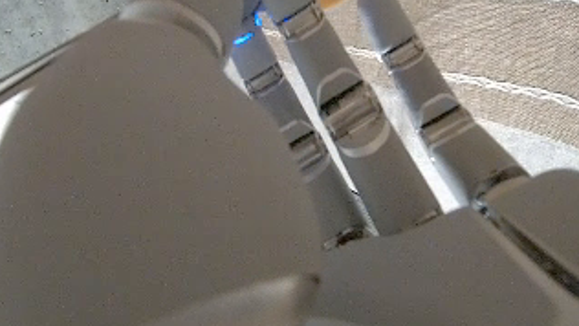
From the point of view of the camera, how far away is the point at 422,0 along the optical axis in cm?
48.8

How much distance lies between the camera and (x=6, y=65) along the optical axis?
0.82 meters

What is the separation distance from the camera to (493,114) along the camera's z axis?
0.51m

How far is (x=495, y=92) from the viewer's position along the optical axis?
0.49 metres

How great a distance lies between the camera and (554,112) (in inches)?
17.91

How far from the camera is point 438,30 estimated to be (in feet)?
1.61
